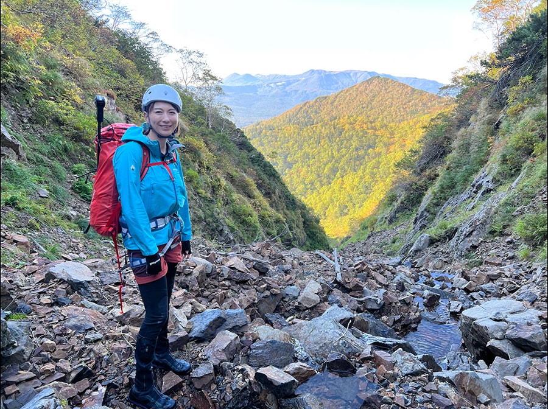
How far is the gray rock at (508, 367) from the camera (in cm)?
292.8
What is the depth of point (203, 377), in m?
2.650
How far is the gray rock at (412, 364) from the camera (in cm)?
305.6
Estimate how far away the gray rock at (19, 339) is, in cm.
217.8
